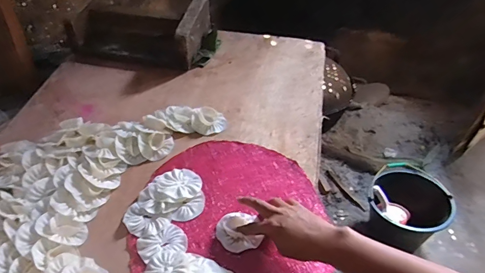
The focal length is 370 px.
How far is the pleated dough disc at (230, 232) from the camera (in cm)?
59.8
